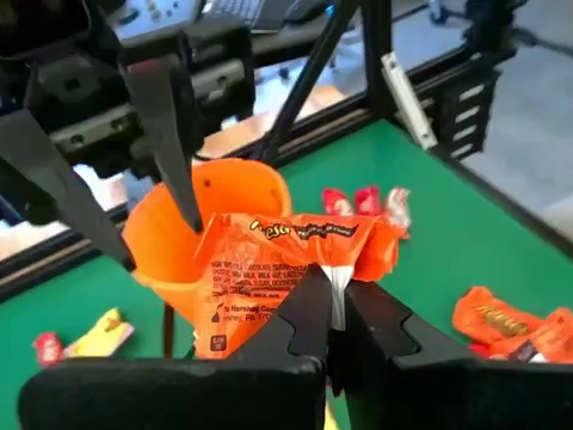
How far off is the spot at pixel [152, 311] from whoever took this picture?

It's roughly 48.7 cm from the lens.

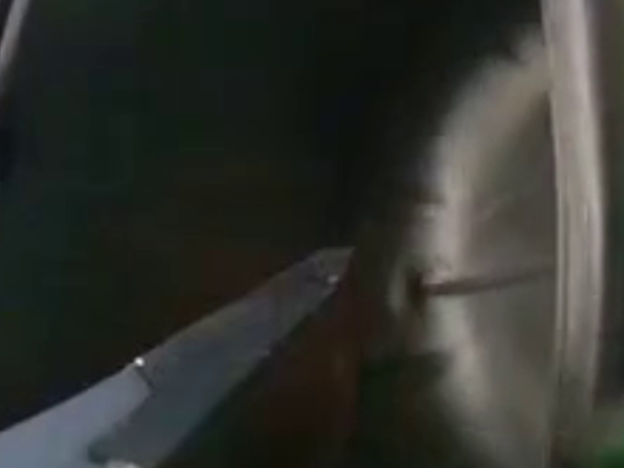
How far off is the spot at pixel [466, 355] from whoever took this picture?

It's roughly 20.0 cm from the lens.

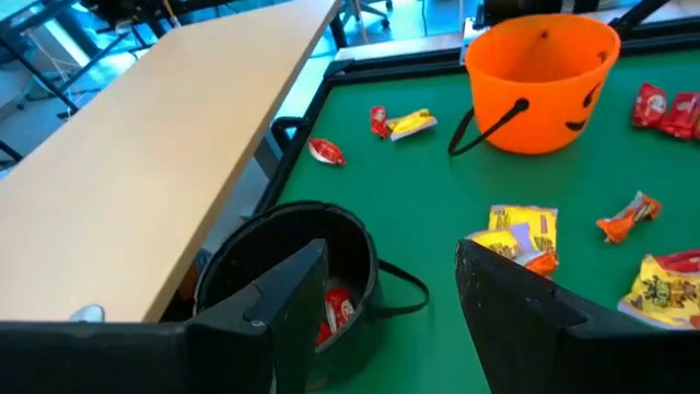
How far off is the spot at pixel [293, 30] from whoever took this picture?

It's roughly 101.7 cm from the lens.

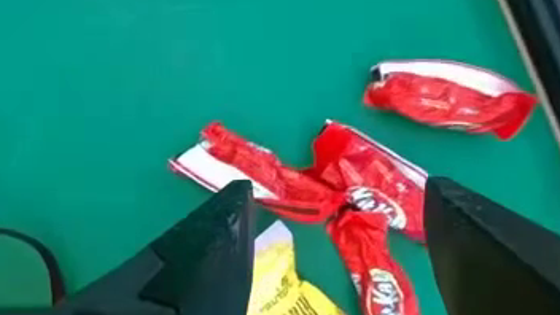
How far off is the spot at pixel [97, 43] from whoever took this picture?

It's roughly 25.2 cm from the lens.

